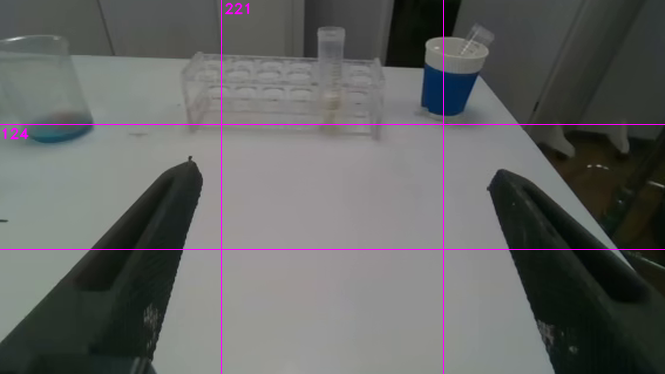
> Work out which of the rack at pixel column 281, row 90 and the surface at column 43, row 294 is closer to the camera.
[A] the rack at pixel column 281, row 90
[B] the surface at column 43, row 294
B
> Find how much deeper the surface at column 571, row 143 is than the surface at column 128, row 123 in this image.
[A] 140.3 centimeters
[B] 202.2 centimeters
A
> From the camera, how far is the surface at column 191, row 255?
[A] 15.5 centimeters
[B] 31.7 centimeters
B
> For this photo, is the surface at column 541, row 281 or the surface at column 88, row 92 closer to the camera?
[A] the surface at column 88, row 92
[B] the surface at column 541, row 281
B
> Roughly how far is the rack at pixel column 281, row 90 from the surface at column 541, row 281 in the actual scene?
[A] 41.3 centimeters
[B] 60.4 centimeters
A
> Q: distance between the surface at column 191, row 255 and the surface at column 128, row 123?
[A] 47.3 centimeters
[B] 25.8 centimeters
B
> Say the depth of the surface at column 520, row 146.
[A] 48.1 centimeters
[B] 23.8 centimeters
A
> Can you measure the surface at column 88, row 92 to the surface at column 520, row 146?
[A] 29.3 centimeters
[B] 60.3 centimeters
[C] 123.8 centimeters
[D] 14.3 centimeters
B
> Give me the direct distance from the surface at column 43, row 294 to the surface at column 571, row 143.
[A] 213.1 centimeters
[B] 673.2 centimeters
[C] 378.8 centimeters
A
